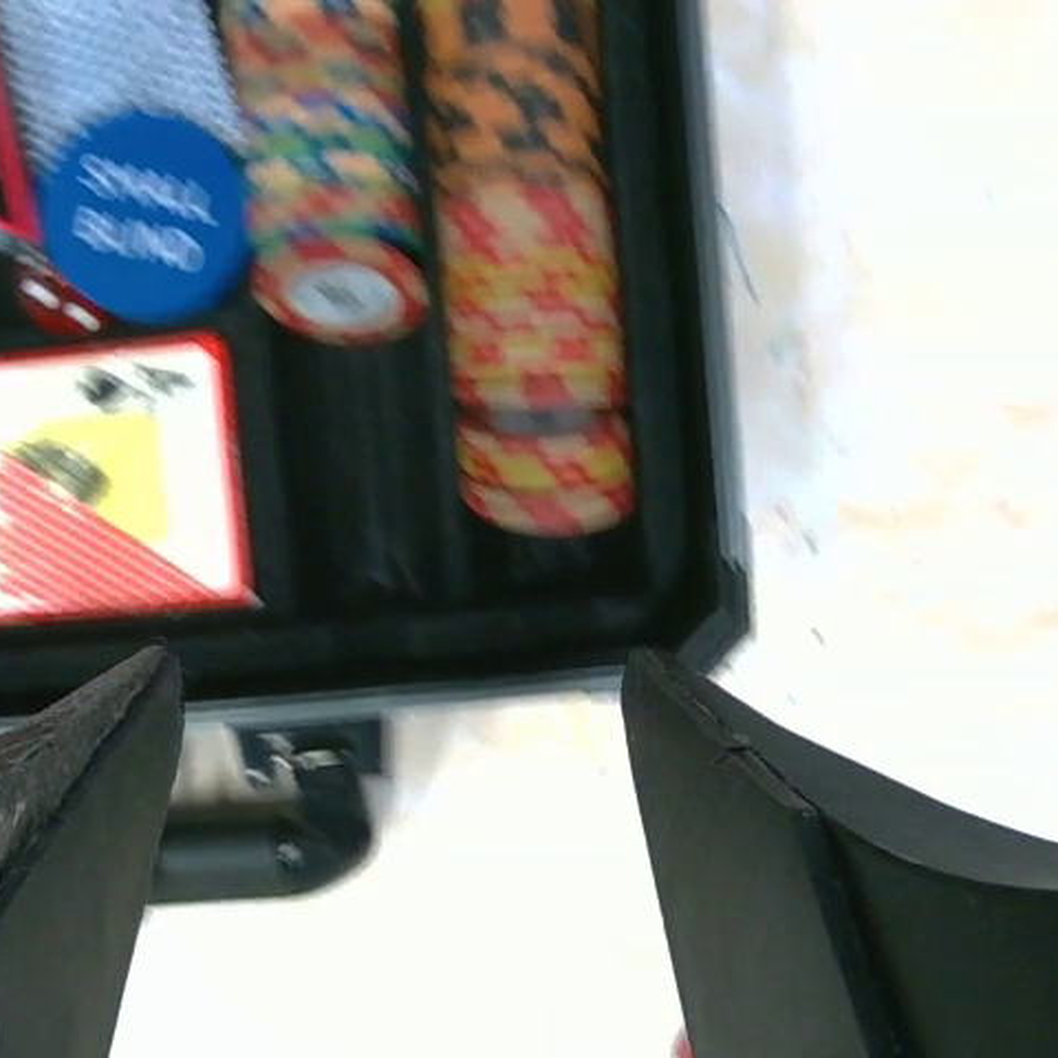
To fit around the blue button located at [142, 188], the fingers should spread 0.05 m.
